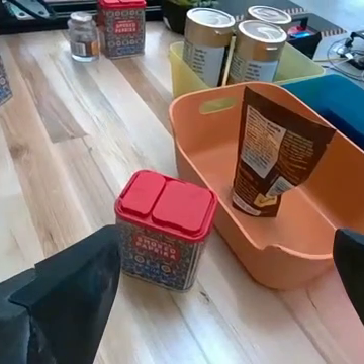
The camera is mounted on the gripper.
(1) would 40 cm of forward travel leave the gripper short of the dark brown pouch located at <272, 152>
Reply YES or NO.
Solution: NO
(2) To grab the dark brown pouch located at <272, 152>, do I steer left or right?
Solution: right
